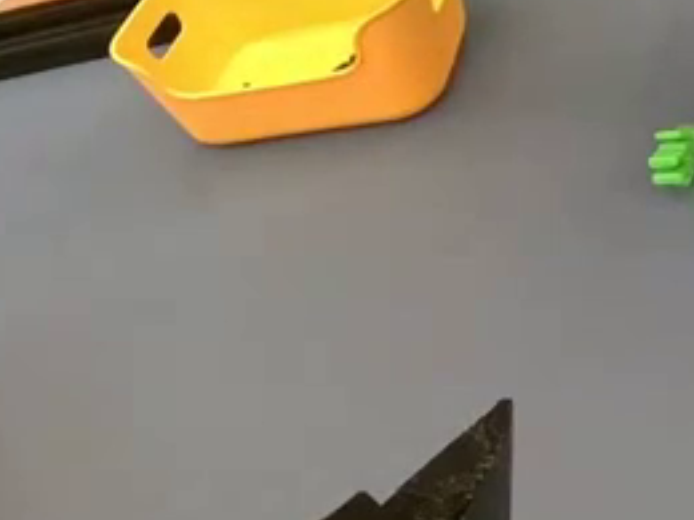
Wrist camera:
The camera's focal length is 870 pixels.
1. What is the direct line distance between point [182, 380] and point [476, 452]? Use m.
0.249 metres.
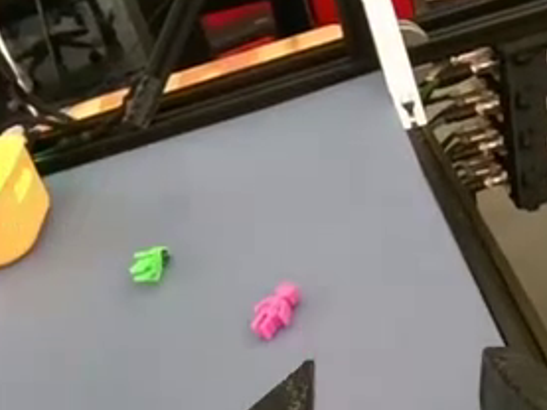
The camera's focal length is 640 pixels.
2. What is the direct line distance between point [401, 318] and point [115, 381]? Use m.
0.161 metres.
